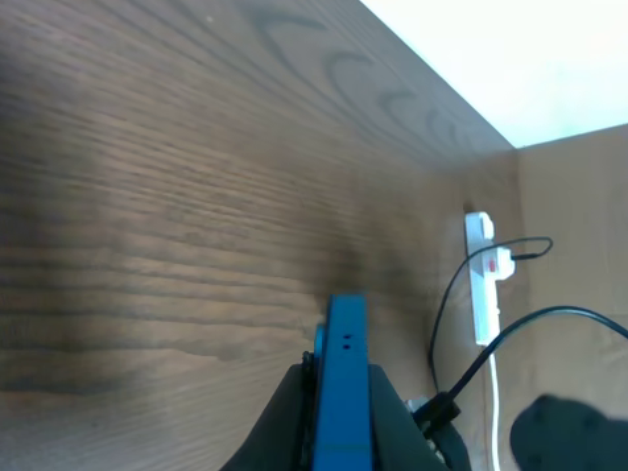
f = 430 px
Prompt: Give the depth of the spot at pixel <607, 222> relative to the camera. I need it in m. Leave out the unit.
Response: 0.899

Prompt: Work out how far the spot at pixel <209, 239> is from the camera's viewpoint. I need it in m. Leave out the unit.
Response: 0.274

Prompt: What distance is the spot at pixel <566, 389> from the camera at in m? Leave out the unit.
Response: 0.924

